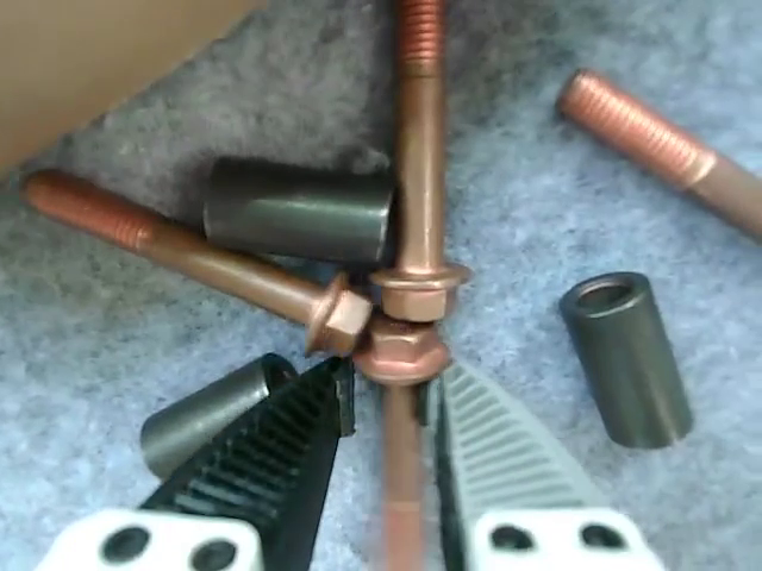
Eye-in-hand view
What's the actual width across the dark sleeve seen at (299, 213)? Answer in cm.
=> The true width of the dark sleeve seen at (299, 213) is 1.6 cm.
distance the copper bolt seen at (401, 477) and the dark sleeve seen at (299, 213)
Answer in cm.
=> The distance of the copper bolt seen at (401, 477) from the dark sleeve seen at (299, 213) is about 6.2 cm.
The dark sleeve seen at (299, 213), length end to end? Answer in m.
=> Along its longest axis, the dark sleeve seen at (299, 213) measures 0.032 m.
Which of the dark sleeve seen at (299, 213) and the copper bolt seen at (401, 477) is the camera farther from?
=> Of the two, the dark sleeve seen at (299, 213) and the copper bolt seen at (401, 477), the farther is the copper bolt.
